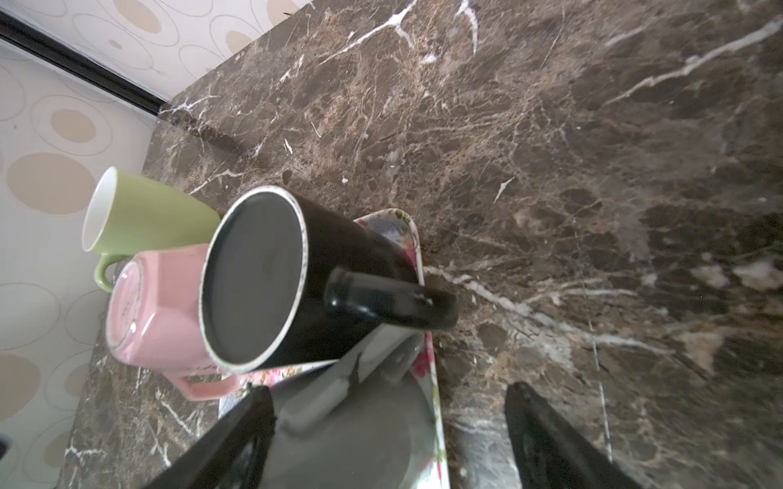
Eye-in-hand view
**how far should the hand go to the side and up or down to be in front of the black mug located at [271, 283]
A. 0.049 m to the left, 0.021 m up
B. 0.049 m to the left, 0.021 m down
C. 0.049 m to the right, 0.021 m down
D. 0.049 m to the right, 0.021 m up**
A

**Determine whether the green mug located at [140, 216] is within 0.7 m of the end-effector fingertips.
A. Yes
B. No**
A

**In the direction the gripper is pointing, how far off is the black mug located at [271, 283]?
A. 0.010 m
B. 0.018 m
C. 0.034 m**
C

